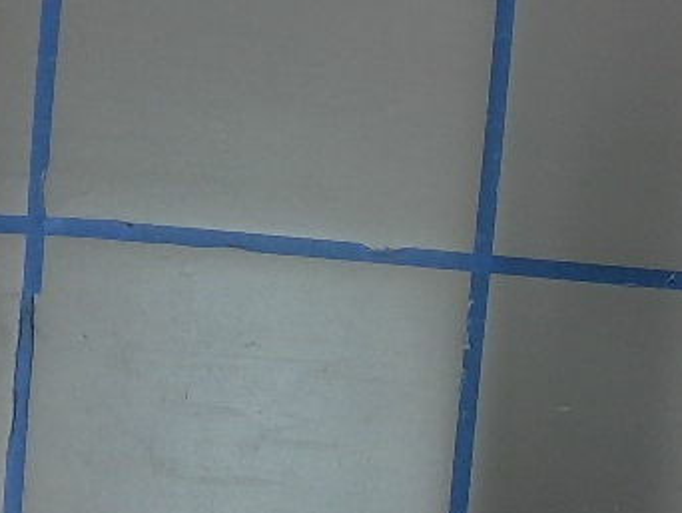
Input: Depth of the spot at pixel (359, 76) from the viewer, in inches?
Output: 19 in
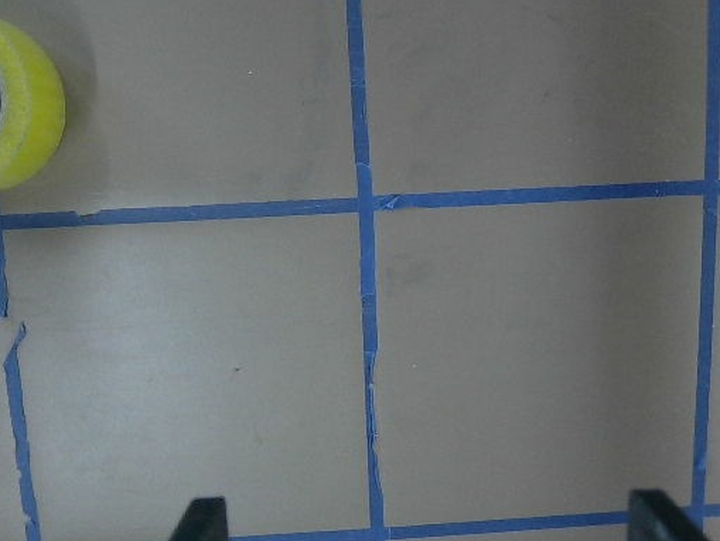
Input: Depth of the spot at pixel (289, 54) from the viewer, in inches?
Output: 17 in
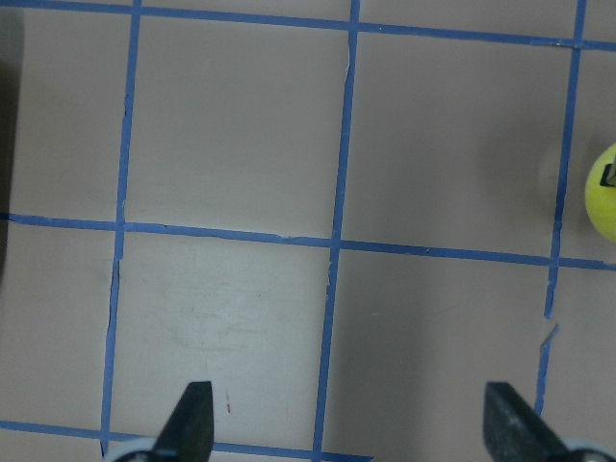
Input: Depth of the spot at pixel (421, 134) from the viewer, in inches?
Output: 19 in
